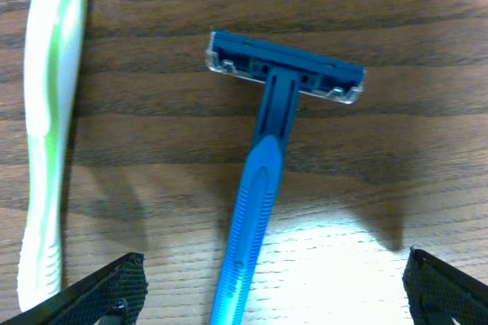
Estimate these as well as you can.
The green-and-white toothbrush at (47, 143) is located 7.5 centimetres from the end effector's fingertips.
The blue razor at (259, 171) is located 3.7 centimetres from the end effector's fingertips.
